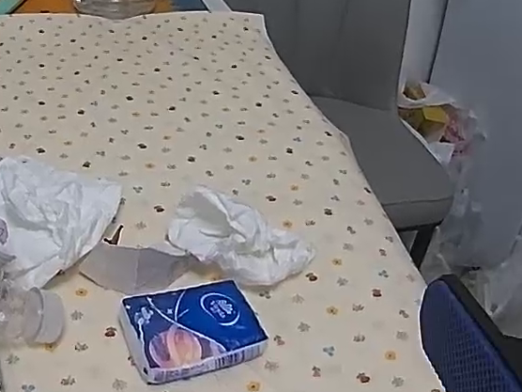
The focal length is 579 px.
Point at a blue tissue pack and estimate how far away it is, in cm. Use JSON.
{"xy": [195, 333], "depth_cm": 31.7}
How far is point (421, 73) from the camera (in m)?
1.508
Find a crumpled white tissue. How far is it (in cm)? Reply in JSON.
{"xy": [237, 239], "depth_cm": 37.3}
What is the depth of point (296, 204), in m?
0.451
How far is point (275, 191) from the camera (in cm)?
46.3
